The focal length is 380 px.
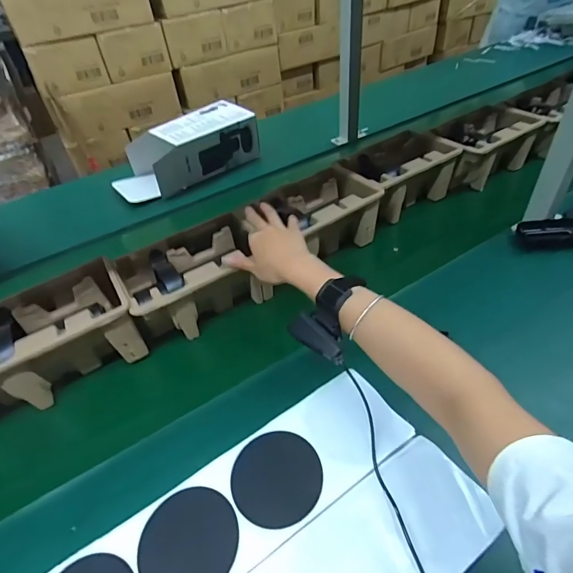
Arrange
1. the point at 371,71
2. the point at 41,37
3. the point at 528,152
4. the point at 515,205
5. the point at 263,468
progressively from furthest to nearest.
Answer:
the point at 371,71 > the point at 41,37 > the point at 515,205 > the point at 528,152 > the point at 263,468

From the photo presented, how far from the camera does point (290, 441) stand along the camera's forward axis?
42.7 centimetres

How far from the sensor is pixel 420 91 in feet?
4.04

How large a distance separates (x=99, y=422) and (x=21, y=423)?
9.7cm

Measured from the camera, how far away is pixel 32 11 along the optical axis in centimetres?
133.3

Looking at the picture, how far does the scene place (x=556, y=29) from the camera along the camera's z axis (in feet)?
5.34

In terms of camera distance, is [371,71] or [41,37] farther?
[371,71]

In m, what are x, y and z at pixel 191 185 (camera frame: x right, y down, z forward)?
(-0.238, -0.254, 0.956)

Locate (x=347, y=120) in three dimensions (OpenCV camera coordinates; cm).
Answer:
(16.2, -44.2, 101.2)

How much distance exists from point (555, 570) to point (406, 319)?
210mm

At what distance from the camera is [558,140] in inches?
24.45

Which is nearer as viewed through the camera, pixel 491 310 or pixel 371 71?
pixel 491 310

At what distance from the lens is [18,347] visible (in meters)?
0.47

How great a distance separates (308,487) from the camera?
1.273 ft

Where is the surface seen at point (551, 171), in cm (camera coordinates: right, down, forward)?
(44.6, -19.4, 64.1)

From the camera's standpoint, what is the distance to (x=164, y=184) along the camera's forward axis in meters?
0.89

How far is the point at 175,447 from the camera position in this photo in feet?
1.61

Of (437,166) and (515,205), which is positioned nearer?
(437,166)

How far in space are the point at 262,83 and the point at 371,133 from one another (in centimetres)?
102.6

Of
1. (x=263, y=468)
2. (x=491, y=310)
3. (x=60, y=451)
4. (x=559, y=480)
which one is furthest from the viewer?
(x=491, y=310)

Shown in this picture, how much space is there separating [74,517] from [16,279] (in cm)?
60.8

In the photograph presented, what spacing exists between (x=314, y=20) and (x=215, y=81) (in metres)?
0.73

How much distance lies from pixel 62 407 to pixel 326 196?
1.802 feet
